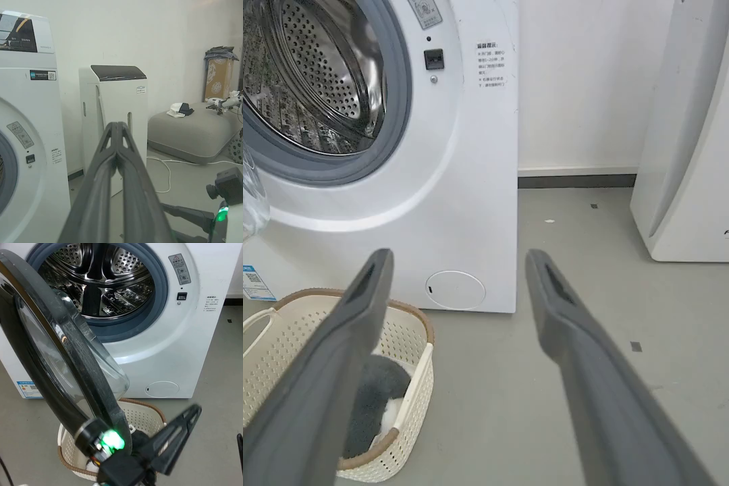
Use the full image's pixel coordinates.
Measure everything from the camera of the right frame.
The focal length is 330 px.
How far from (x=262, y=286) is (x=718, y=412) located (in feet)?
2.829

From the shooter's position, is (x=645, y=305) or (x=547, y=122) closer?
(x=645, y=305)

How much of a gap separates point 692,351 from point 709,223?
0.814 ft

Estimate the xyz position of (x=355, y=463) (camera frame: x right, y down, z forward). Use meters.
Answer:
(-0.145, 0.246, 0.354)

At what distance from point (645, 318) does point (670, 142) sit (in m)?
0.337

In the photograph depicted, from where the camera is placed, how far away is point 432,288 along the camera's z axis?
617 mm

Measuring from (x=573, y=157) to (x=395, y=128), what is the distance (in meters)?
0.653

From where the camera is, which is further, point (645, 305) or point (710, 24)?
point (645, 305)

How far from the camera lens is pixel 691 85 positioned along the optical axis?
0.563 metres

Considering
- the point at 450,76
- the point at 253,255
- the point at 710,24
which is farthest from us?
the point at 253,255

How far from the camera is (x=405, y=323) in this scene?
0.532 m

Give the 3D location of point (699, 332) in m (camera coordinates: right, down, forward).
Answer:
(0.385, 0.164, 0.637)

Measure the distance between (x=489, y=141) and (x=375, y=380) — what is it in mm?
356

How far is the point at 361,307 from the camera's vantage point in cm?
8.3

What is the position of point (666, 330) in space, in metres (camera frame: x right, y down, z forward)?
(0.332, 0.162, 0.647)

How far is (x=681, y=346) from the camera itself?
0.620 metres

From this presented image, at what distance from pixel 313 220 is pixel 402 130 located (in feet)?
0.791

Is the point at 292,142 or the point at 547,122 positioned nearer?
the point at 292,142

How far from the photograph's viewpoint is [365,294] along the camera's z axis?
0.089 m

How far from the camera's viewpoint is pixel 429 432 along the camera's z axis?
51.5 cm

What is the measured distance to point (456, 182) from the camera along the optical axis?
0.468m

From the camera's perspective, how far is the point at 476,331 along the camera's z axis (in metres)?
0.659

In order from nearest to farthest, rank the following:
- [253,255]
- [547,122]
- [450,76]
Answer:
[450,76] → [253,255] → [547,122]
